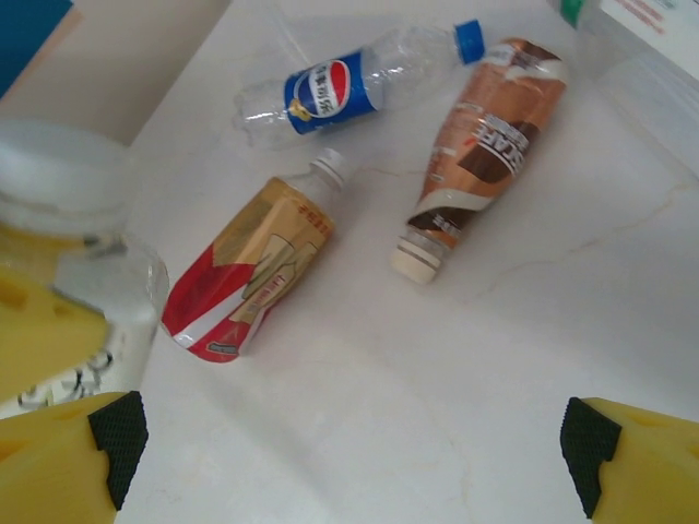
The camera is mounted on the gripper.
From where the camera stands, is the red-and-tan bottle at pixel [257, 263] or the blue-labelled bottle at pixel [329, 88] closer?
red-and-tan bottle
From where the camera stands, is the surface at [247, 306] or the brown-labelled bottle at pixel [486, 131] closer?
brown-labelled bottle at pixel [486, 131]
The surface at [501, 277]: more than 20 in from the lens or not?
No.
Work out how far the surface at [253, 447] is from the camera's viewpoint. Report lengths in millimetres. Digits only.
307
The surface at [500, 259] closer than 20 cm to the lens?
No.
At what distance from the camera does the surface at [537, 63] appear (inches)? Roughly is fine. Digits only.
10
